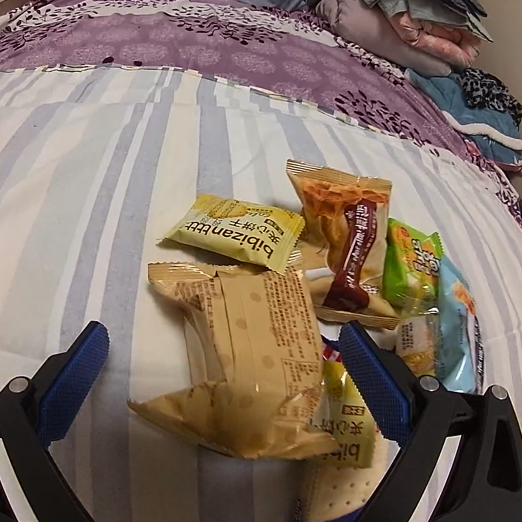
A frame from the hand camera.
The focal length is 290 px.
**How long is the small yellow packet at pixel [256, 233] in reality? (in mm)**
66 mm.

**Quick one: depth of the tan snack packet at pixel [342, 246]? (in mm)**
149 mm.

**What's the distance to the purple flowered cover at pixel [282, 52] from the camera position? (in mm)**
583 mm.

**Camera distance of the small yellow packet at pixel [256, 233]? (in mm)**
149 mm.

